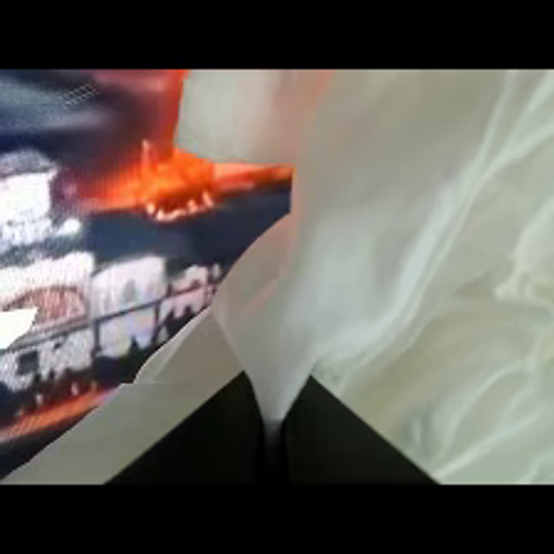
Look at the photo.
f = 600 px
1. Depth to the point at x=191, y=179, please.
Maybe 0.173 meters.
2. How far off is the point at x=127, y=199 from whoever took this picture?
Looks like 0.165 meters.
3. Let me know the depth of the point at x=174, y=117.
That's 0.161 meters.
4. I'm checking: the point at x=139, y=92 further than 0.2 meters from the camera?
No
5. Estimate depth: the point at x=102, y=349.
0.184 meters from the camera.
